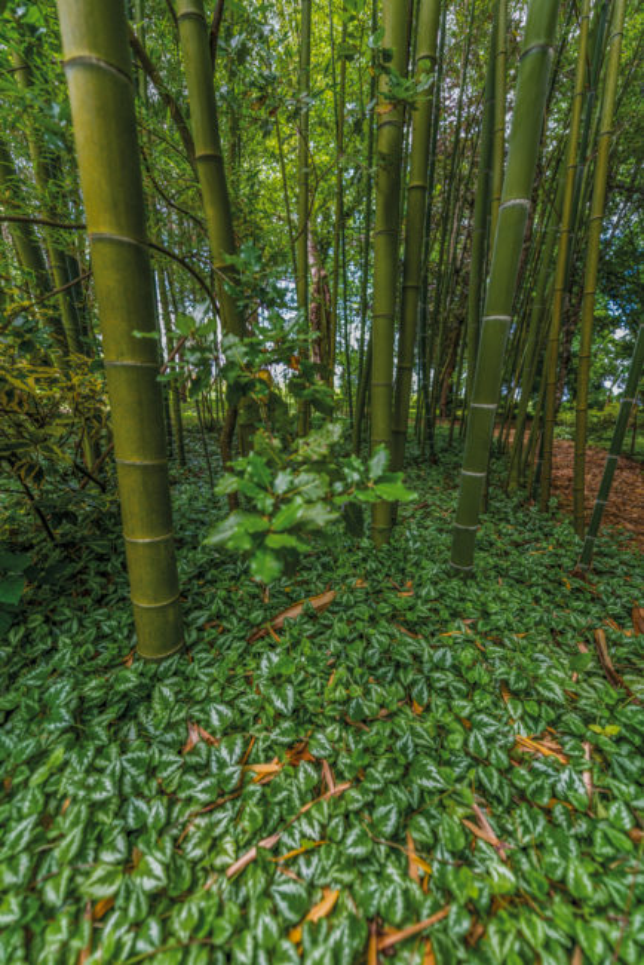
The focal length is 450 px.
Prompt: Find which of the green bamboo cane located at (481, 221) and the surface at (641, 827) lies farther from the camera. Reply in plain English.
Response: The green bamboo cane located at (481, 221).

Prompt: the depth at the surface at (112, 291) (feet)? Reply in plain English.
Response: Depth: 4.1 ft.

Prompt: distance from camera to the surface at (115, 227) (feet)? Reply in plain English.
Response: Estimated at 4.0 ft.

Prompt: In this image, is the surface at (509, 795) over 3.2 ft away from the camera? Return a boolean.
Response: true

Prompt: How far do you reckon the surface at (509, 795) is from the green bamboo cane located at (481, 221) (feet)? Reply in plain English.
Response: Close to 9.4 ft.

